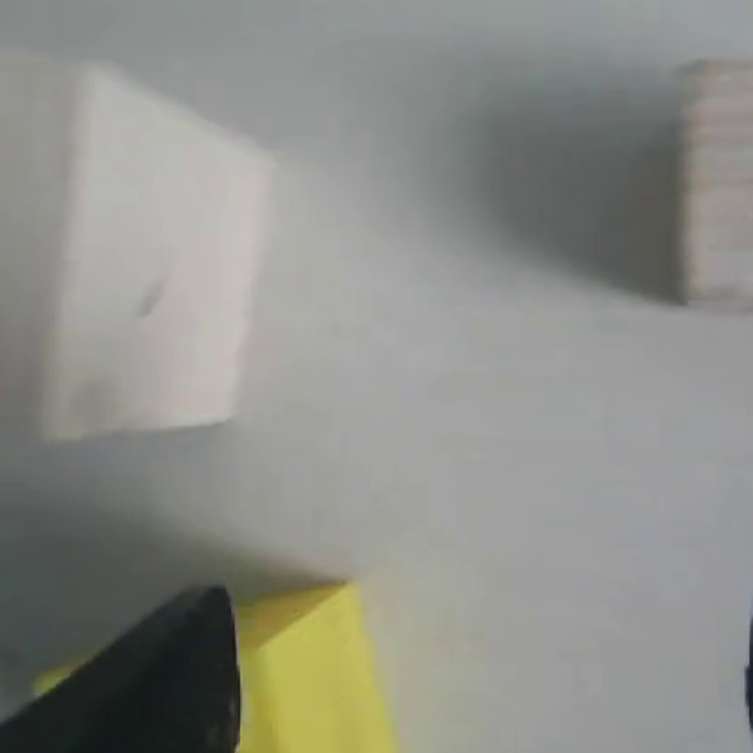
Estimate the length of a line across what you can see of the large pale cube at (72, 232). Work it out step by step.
Physical size ≈ 7.4 cm
Edges: (43, 437), (96, 66)
Size in pixels = √((96 - 43)² + (437 - 66)²) = 375 px
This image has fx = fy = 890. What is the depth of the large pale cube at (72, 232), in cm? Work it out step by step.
Depth = focal length · physical size / size in pixels = 890 · 7.4 / 375 = 17.6 cm
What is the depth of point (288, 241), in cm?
25.2
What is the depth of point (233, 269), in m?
0.24
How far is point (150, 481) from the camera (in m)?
0.27
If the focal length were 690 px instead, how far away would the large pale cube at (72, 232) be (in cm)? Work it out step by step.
Depth = focal length · physical size / size in pixels = 690 · 7.4 / 375 = 13.6 cm
